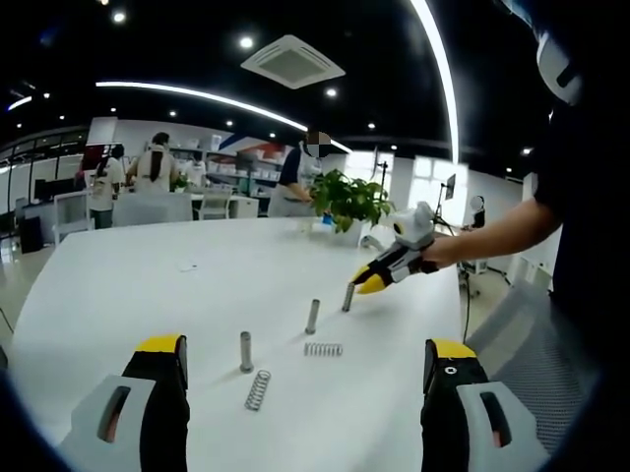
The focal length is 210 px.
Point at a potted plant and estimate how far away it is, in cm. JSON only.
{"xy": [352, 201], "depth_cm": 86.4}
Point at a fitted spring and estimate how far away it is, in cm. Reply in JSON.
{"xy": [263, 376], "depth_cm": 19.6}
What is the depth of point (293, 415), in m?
0.156
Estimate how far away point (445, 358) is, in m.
0.073
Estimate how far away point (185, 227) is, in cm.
84.0
